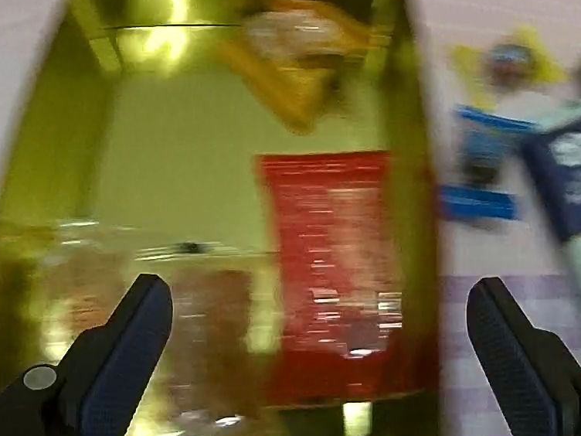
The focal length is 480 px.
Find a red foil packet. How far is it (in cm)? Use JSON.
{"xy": [343, 344], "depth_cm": 18.2}
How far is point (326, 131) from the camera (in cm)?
23.6
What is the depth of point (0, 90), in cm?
23.7
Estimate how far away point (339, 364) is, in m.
0.179
